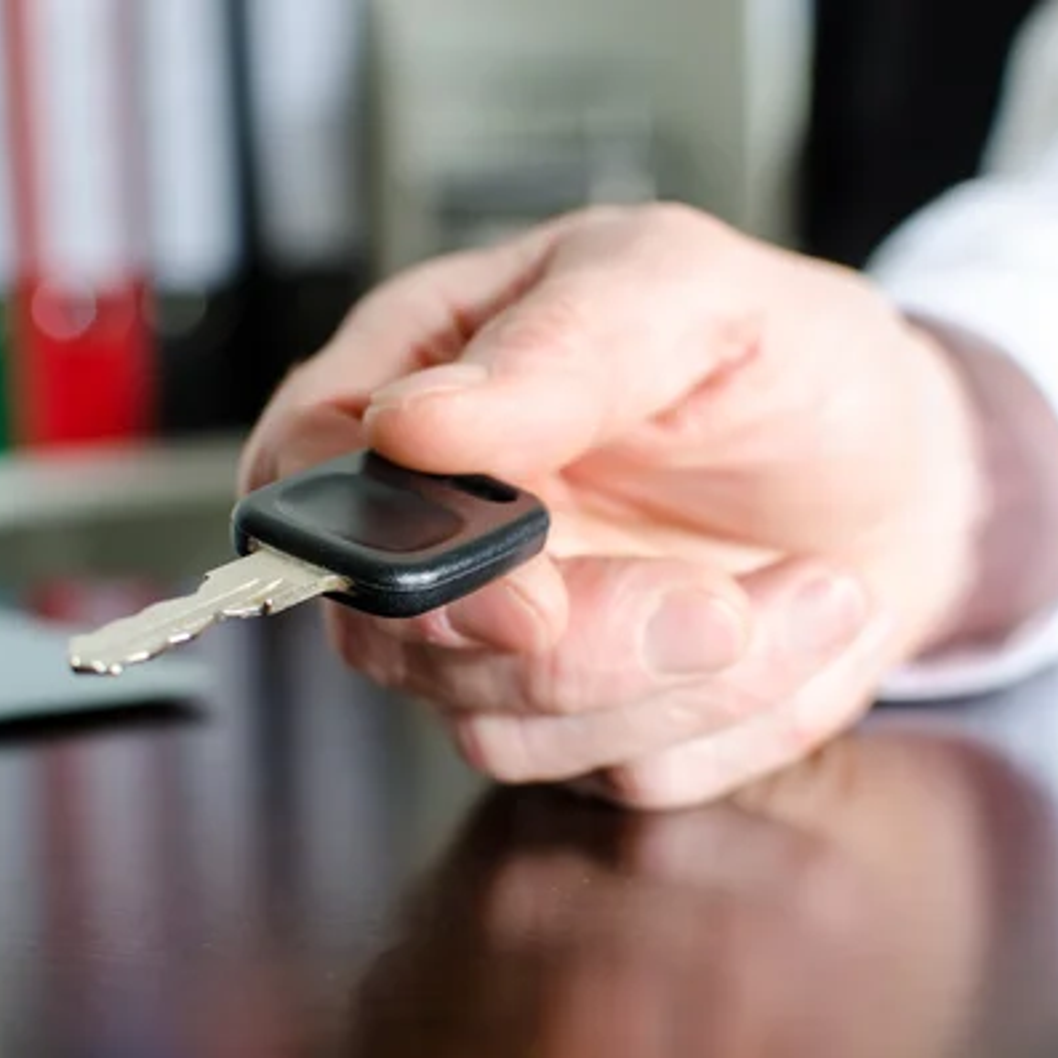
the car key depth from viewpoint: 0.370 m
